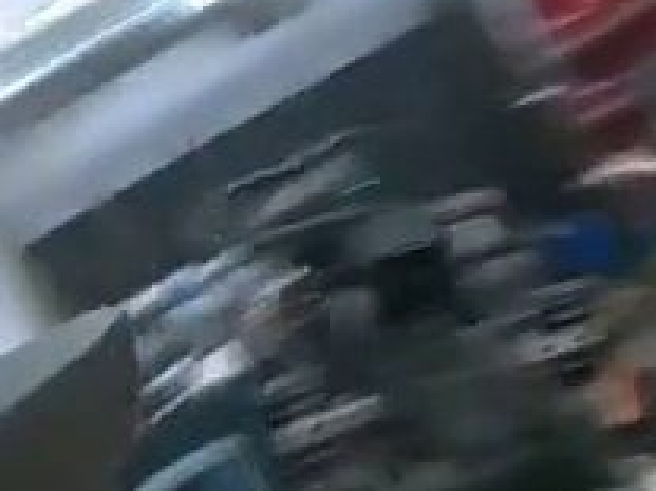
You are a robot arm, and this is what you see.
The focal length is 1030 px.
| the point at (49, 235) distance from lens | 13.1 ft |
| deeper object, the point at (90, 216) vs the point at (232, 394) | the point at (90, 216) |
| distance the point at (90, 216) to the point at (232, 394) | 5.1 ft |
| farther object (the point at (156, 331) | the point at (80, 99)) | the point at (80, 99) |
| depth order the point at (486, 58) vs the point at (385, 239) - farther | the point at (486, 58) |
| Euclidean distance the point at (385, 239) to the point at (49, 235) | 11.9 ft |
